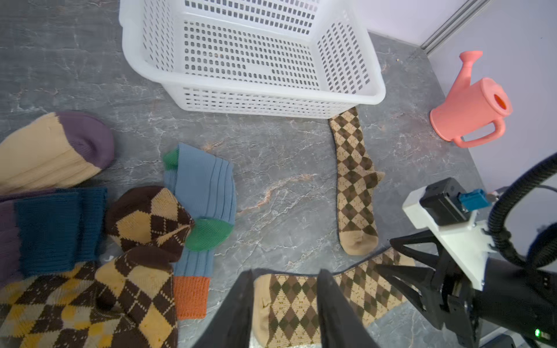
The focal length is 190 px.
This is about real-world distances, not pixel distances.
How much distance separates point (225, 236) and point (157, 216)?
0.276 feet

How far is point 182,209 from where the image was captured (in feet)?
0.789

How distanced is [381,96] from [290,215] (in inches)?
8.85

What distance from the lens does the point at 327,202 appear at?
335mm

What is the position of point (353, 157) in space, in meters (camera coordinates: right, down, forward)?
(0.142, -0.026, 0.381)

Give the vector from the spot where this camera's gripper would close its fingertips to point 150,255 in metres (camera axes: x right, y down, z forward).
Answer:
(-0.118, 0.020, 0.081)

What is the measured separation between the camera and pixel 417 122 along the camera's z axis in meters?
0.501

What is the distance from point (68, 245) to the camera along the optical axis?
193 millimetres

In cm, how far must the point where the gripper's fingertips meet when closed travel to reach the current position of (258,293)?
18.9

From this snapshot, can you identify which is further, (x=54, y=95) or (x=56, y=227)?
(x=54, y=95)

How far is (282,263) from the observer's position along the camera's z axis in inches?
10.94

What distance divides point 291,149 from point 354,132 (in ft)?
0.493

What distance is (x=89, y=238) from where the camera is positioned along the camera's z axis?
20.6 cm

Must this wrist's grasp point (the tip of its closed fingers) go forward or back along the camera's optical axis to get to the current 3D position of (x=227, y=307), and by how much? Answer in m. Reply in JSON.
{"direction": "back", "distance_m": 0.025}

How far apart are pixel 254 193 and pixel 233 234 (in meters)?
0.063

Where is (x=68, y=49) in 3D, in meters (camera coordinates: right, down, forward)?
(-0.296, -0.160, 0.273)

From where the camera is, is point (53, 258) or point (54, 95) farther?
point (54, 95)

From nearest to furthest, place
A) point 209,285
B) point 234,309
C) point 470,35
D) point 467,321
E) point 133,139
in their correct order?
point 234,309 → point 467,321 → point 209,285 → point 133,139 → point 470,35

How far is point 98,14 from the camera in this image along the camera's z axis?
303 mm

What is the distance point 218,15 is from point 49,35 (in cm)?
24.6

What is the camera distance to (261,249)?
0.901 feet

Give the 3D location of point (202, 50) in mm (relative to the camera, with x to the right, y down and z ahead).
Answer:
(-136, -198, 340)

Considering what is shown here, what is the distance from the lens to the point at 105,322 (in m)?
0.189

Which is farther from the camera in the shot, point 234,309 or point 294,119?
point 294,119

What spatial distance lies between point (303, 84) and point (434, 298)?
365mm

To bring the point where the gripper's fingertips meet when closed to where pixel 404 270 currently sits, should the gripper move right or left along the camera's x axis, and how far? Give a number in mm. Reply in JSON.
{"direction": "right", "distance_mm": 138}

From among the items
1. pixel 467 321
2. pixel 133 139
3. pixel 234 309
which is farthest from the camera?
pixel 133 139
